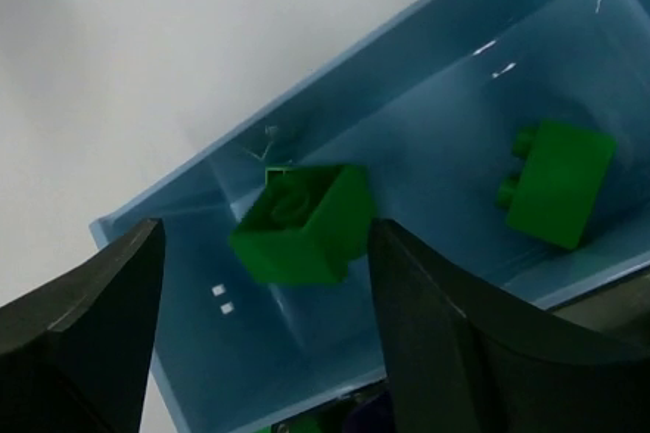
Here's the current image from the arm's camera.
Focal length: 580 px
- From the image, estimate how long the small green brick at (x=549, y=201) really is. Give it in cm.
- roughly 3.1 centimetres
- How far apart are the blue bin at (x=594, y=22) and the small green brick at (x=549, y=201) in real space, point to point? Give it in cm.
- roughly 6.3 centimetres
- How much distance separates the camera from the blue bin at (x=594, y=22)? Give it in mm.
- roughly 178 millimetres
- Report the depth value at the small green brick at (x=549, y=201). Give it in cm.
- roughly 15.5 centimetres
